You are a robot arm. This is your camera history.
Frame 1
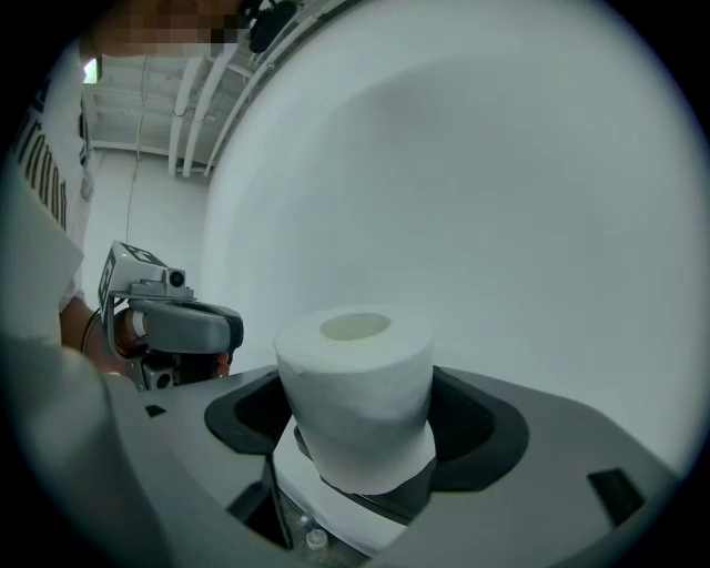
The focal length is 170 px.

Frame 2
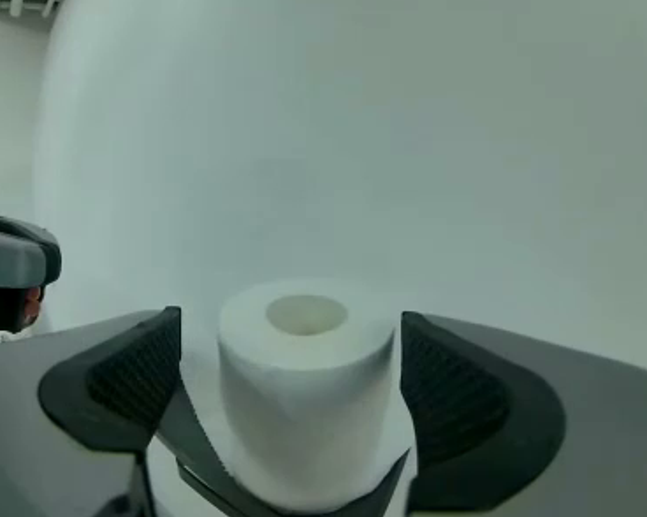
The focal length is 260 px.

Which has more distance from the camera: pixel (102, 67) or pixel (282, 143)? Pixel (102, 67).
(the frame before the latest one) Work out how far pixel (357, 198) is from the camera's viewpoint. 20.5 cm.
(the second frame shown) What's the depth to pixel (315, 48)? 15.5 cm.
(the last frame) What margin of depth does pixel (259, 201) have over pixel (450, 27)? 8.8 cm.
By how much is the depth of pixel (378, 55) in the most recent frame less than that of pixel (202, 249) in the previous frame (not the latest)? 94.6 cm.
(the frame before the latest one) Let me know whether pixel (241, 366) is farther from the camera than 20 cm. Yes.
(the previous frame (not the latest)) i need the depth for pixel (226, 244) 59.3 cm.
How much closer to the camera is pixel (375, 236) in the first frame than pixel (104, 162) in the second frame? 16.3 cm.
